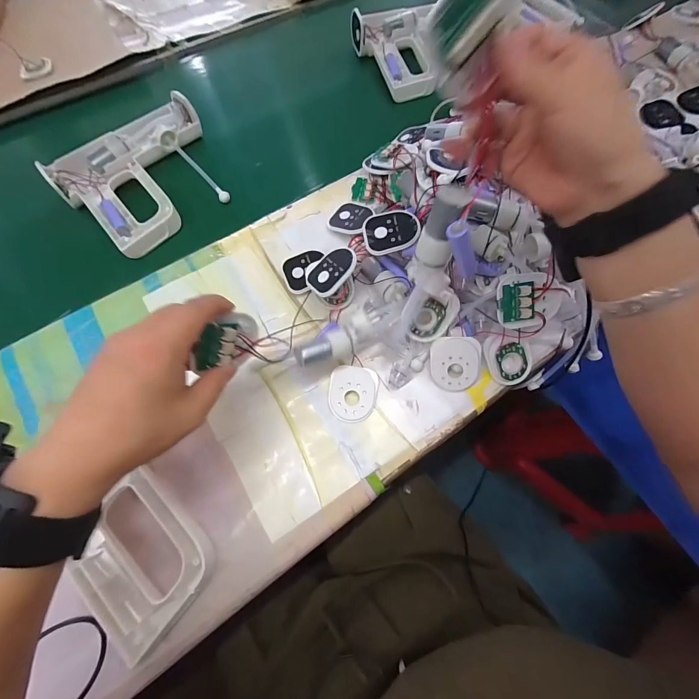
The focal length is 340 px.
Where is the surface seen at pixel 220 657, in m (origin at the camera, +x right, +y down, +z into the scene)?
(-0.180, 0.430, 0.471)

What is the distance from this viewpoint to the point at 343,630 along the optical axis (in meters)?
0.343

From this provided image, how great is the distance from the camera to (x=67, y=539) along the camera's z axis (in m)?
0.166

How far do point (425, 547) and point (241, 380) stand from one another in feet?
0.976

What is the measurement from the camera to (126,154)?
1.511 feet

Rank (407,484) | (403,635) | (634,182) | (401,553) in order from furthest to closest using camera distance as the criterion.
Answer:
1. (407,484)
2. (401,553)
3. (403,635)
4. (634,182)

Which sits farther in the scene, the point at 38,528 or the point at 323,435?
the point at 323,435

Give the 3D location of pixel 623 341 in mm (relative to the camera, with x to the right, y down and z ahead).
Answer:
(191, -5, 236)

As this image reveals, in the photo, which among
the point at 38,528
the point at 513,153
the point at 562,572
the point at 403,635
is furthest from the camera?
the point at 562,572

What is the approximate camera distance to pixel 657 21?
2.101 ft

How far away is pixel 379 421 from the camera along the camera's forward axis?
347 millimetres

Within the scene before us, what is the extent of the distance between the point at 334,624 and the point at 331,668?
42 millimetres

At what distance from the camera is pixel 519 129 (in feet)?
0.729

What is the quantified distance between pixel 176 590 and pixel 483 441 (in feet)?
3.039

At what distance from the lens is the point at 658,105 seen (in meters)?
0.459

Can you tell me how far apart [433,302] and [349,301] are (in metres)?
0.100

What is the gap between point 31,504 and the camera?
0.157m

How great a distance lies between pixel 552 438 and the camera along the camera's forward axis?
86.8cm

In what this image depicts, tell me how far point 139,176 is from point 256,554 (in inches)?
18.93

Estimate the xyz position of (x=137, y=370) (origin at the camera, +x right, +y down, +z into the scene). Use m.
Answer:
(-0.113, 0.011, 0.181)

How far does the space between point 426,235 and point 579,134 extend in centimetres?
10.1

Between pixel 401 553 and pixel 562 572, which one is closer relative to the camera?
pixel 401 553
